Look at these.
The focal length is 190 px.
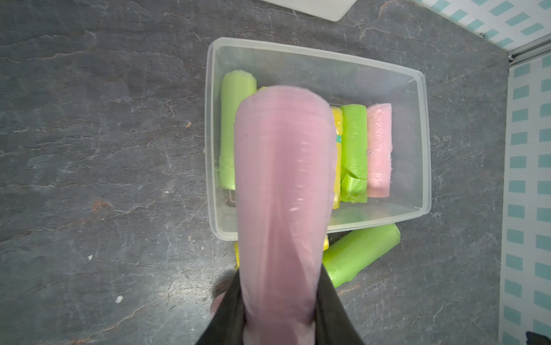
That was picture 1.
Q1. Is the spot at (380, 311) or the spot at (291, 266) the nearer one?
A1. the spot at (291, 266)

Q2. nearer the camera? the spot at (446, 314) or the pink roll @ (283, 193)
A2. the pink roll @ (283, 193)

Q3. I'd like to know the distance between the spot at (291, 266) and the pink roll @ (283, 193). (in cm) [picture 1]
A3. about 2.4 cm

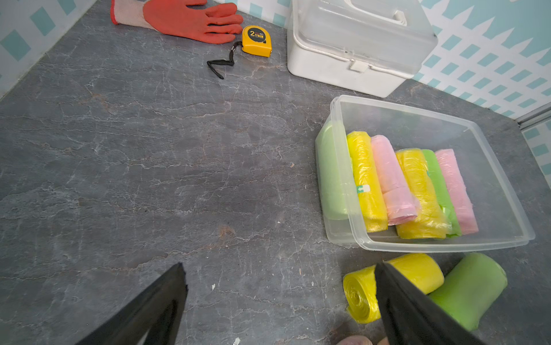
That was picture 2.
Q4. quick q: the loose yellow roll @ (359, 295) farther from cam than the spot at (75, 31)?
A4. nope

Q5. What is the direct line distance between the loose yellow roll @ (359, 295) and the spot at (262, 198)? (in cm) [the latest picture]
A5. about 16.6 cm

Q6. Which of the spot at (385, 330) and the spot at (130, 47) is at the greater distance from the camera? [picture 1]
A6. the spot at (385, 330)

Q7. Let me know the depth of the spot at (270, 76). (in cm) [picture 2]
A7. about 38.4 cm

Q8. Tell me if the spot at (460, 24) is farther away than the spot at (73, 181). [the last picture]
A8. yep

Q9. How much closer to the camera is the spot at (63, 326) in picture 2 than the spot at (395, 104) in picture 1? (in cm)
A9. 13.1 cm

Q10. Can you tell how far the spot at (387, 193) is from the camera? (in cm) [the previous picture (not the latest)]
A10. about 30.9 cm

